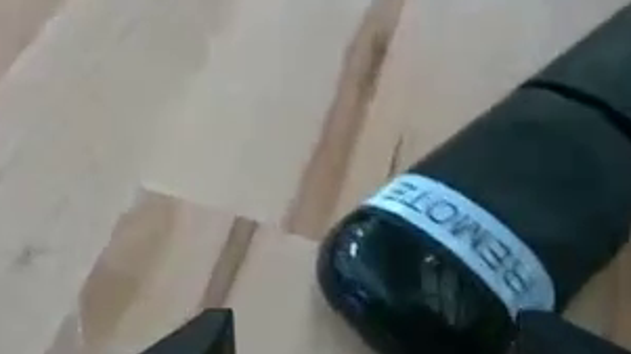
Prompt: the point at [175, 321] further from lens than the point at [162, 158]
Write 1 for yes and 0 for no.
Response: 0

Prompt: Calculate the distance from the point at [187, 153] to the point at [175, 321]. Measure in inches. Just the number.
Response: 1.7

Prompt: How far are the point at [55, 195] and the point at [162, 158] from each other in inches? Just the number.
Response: 1.0

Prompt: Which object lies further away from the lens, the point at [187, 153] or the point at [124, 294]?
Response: point at [187, 153]

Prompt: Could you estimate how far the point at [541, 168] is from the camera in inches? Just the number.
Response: 5.2

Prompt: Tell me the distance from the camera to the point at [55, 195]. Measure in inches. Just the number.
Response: 5.6

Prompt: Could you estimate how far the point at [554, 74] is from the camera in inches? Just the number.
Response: 6.1

